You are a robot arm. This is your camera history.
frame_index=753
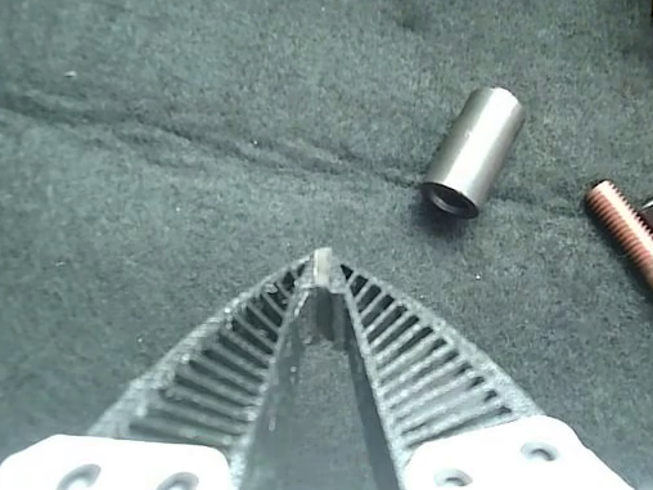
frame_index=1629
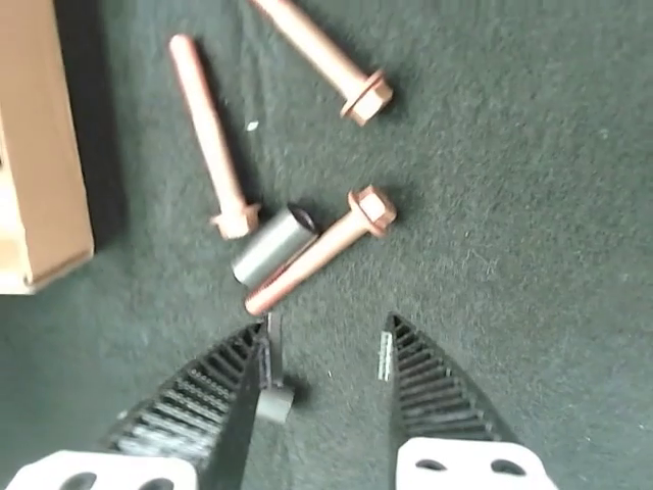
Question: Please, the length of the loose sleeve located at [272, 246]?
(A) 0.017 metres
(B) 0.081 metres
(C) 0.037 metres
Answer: C

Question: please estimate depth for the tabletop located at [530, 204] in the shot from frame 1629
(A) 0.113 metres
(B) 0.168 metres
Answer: B

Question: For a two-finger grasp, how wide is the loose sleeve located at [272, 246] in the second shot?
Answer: 0.017 metres

